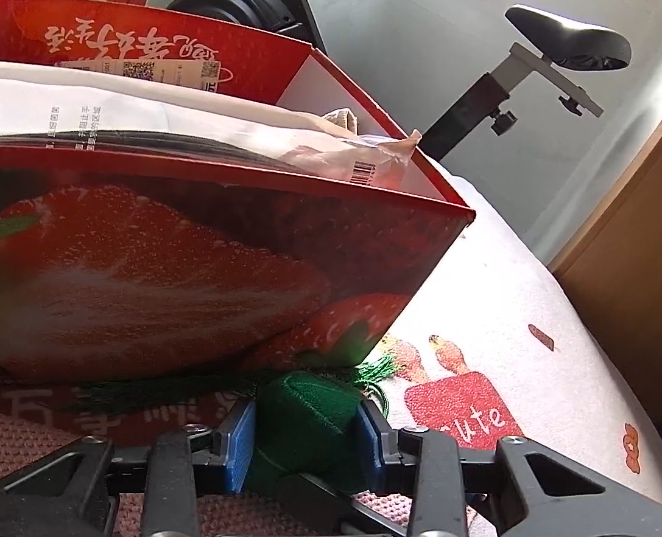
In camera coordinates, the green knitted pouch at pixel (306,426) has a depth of 14 cm.
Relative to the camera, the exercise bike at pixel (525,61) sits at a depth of 65 cm.
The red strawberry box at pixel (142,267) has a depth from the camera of 14 cm.
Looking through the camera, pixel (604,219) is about 44 cm away.
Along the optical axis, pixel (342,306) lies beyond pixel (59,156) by 10 cm.
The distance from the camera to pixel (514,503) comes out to 7 cm.
